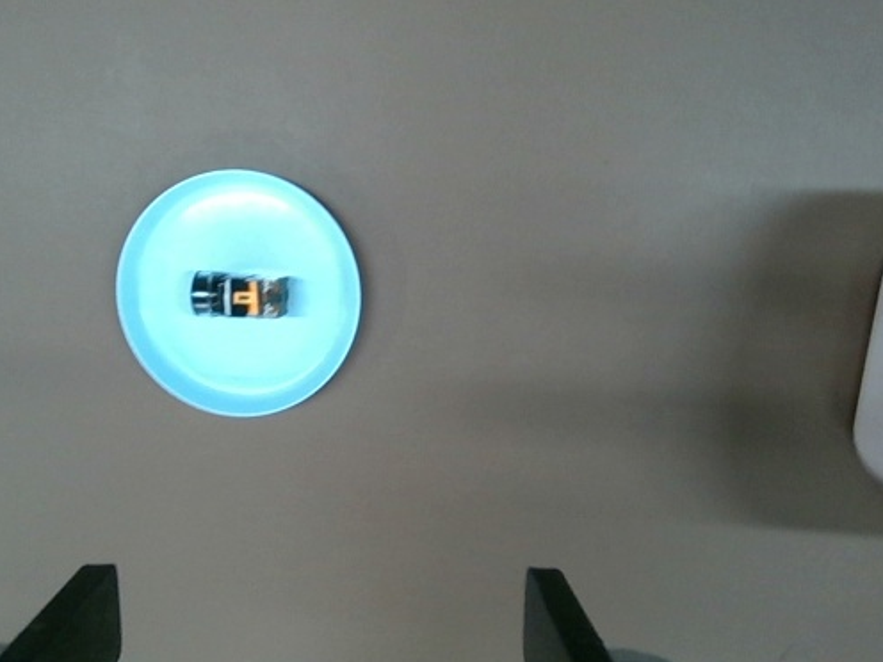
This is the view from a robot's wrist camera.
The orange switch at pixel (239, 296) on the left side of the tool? yes
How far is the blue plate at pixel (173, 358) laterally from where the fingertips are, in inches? It comes to 5.5 in left.
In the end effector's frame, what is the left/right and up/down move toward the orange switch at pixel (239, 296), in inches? You'd move 3.1 in left and 2.7 in up.
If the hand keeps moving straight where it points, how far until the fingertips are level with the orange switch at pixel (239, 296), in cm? Still 33.6 cm.
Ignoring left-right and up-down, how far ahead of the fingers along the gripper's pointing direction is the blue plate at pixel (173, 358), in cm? Roughly 37.7 cm ahead of the tips.
